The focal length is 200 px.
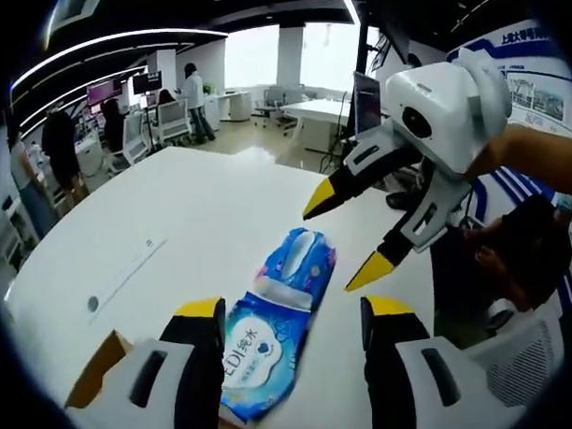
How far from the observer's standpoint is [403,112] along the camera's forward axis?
3.87 inches

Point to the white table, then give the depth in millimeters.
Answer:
(176, 223), 433 millimeters

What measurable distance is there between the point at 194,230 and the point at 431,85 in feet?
1.529

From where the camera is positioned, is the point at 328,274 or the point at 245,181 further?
the point at 245,181

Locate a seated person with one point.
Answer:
[512, 261]

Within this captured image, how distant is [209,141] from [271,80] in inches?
95.56

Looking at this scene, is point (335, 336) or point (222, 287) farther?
point (222, 287)

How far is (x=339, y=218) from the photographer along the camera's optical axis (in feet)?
1.524

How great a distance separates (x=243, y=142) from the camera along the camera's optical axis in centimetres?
316.9

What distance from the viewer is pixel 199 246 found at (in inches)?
15.06

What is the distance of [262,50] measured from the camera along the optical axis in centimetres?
371.7

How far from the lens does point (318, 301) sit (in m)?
0.292

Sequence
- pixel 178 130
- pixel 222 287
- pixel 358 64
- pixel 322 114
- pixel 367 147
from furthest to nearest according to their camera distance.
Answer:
pixel 178 130, pixel 322 114, pixel 358 64, pixel 222 287, pixel 367 147

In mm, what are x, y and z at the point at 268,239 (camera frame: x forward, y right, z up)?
(407, -36, -52)

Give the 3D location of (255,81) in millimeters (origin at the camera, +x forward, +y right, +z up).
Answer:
(4281, -832, 3444)

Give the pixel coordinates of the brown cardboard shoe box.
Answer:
[93,371]

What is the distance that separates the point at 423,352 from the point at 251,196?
1.672 ft

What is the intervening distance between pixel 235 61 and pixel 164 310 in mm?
5877

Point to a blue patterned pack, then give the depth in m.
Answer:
(304, 261), 0.289 m

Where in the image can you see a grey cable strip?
(129,279)

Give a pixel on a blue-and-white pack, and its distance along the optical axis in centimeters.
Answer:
(262,350), 20.8 centimeters

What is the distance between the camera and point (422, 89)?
2.89 inches

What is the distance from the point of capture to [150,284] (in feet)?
0.973
